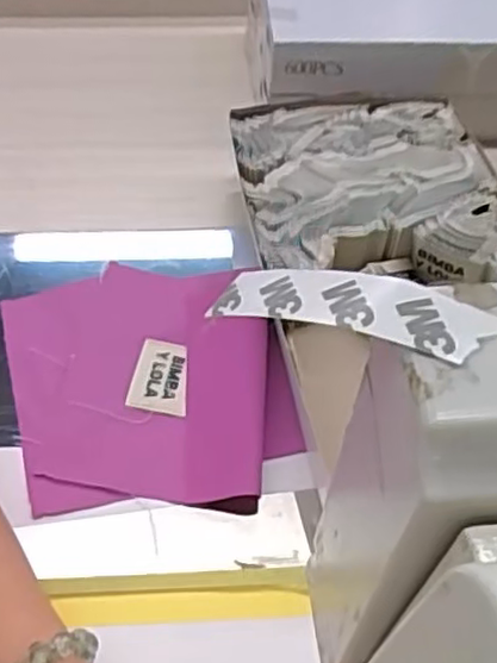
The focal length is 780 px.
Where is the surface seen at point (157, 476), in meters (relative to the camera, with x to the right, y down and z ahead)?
(-0.048, 0.076, 0.398)

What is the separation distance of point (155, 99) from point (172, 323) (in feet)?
0.870

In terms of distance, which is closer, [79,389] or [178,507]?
[178,507]

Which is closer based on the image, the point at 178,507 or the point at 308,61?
the point at 178,507

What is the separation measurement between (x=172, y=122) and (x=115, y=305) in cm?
22.1

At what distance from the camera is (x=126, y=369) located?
44.1cm

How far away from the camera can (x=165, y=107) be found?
647 millimetres

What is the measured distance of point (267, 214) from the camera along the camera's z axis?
48.7cm

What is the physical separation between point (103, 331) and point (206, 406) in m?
0.081

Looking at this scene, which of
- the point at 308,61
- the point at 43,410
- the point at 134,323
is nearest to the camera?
the point at 43,410

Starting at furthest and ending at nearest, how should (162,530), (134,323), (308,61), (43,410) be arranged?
1. (308,61)
2. (134,323)
3. (43,410)
4. (162,530)

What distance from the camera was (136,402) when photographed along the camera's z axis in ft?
1.398

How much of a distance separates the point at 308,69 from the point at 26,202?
8.83 inches

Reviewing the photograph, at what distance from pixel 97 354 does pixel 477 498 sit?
0.341 meters

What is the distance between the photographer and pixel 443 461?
0.435 ft

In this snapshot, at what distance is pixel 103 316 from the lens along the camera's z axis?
466mm

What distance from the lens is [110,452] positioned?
1.326ft

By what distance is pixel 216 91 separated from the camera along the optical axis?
66.2cm

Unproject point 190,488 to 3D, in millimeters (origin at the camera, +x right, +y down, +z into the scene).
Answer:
(-30, 82, 394)

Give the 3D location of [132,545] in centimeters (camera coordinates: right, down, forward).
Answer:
(-5.7, 10.6, 37.2)

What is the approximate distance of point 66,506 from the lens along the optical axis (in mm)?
383

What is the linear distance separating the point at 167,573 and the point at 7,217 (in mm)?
298

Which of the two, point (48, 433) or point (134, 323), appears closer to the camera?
point (48, 433)
